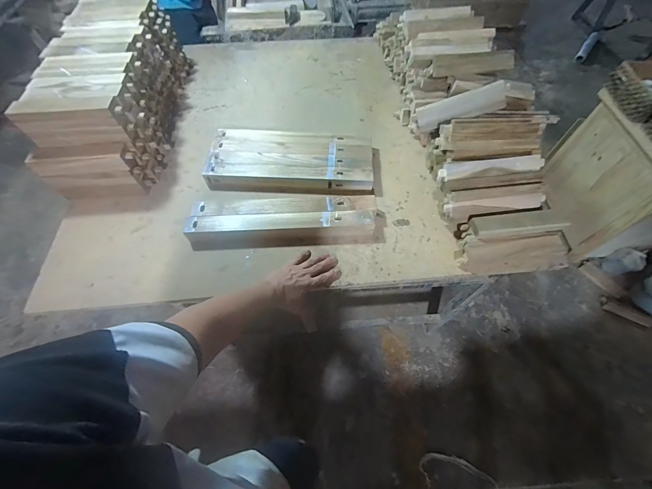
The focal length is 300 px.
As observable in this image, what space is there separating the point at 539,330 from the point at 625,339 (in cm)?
46.5

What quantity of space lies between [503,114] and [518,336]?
3.517ft

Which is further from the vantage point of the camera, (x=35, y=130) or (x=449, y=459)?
(x=449, y=459)

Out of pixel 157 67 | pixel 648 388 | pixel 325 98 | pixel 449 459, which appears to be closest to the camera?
pixel 157 67

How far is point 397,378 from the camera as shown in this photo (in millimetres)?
1312

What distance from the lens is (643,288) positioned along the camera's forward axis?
57.85 inches

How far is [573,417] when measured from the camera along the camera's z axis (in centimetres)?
129.1

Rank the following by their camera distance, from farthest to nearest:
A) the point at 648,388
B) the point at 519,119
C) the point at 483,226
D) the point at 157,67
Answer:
the point at 648,388, the point at 157,67, the point at 519,119, the point at 483,226

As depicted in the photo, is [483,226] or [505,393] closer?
[483,226]

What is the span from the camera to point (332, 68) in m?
1.079

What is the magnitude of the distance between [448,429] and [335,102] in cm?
138.8

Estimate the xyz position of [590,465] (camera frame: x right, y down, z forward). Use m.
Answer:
(1.062, 0.886, 1.189)

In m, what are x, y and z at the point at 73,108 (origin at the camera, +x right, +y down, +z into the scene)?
(-0.556, -0.300, 0.653)

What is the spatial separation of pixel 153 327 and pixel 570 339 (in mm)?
1777

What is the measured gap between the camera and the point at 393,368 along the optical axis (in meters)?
1.329

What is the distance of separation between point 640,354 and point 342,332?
4.543 feet

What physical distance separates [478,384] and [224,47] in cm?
175.1

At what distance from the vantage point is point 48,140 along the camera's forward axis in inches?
28.02

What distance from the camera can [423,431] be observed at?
3.990 ft

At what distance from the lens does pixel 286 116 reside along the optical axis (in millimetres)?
951

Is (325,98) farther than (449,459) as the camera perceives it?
No

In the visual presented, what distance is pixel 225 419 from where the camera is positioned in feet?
4.080

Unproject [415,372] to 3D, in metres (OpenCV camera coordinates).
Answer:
(0.399, 0.573, 1.322)
